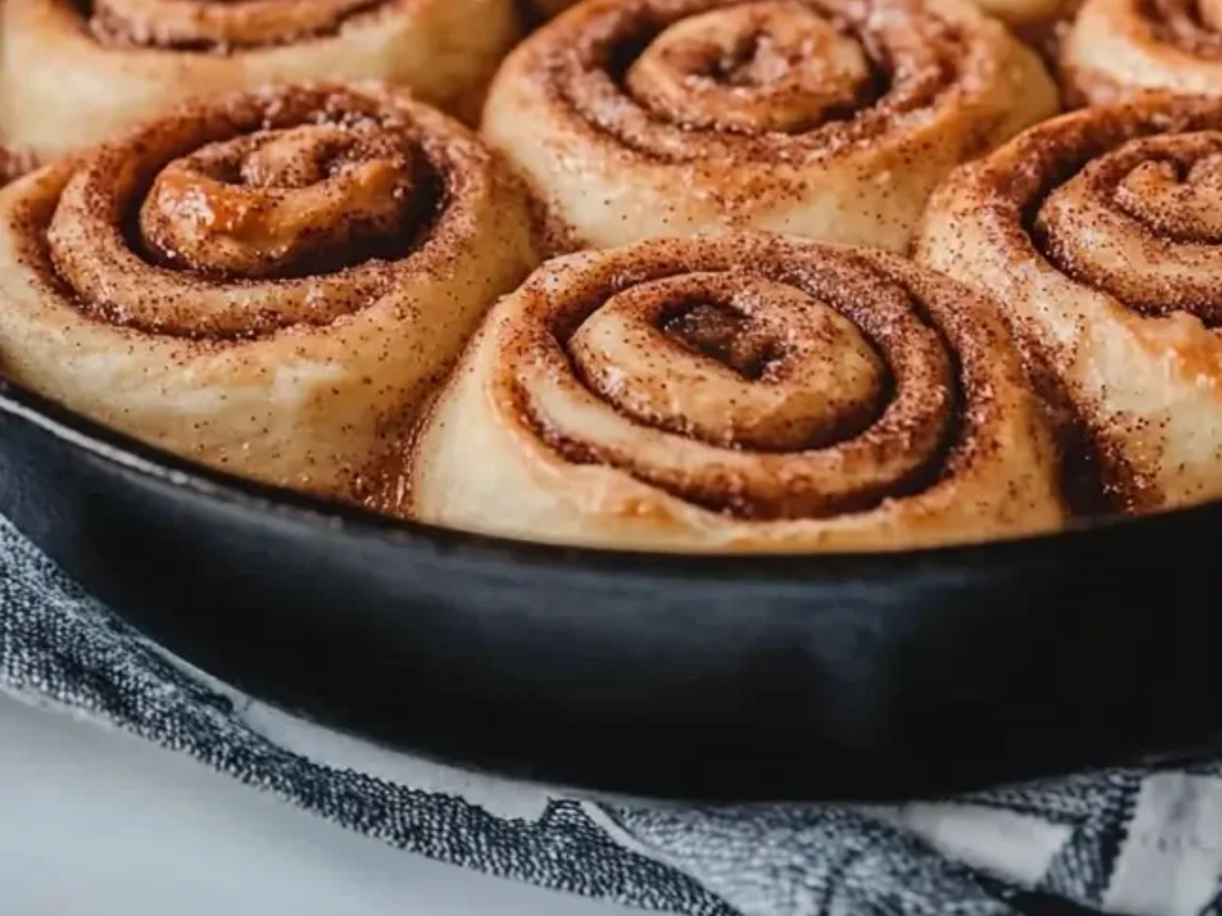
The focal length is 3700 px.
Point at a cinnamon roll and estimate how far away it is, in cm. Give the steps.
Position in the image: (739, 405)
Edge pixels: (431, 410), (1035, 410)
Size in pixels = 1035 - 431 = 604 px
Actual size: about 8.0 cm
Distance = focal length * actual size / size in pixels = 3700 * 8.0 / 604 = 49.0 cm
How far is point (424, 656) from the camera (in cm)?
46.7
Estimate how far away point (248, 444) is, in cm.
50.4
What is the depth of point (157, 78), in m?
0.569
